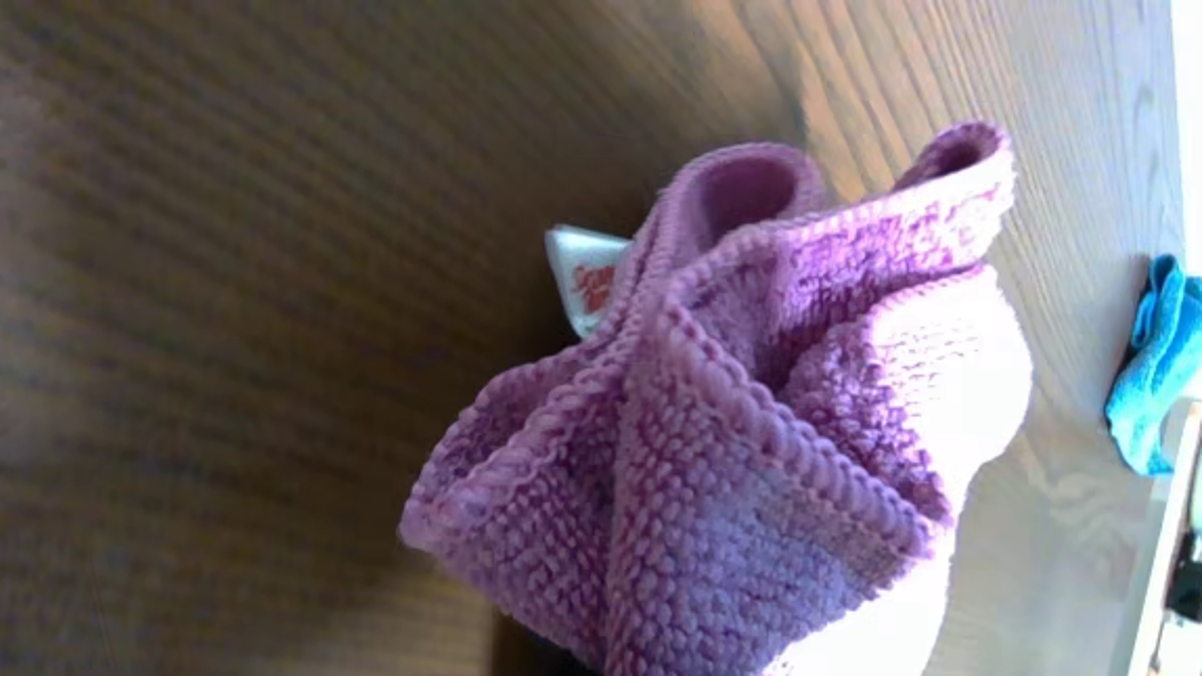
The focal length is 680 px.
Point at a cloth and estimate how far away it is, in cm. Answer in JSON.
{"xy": [1173, 338], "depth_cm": 52.9}
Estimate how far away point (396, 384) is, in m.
0.10
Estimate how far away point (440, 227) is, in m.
0.10
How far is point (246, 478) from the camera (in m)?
0.09
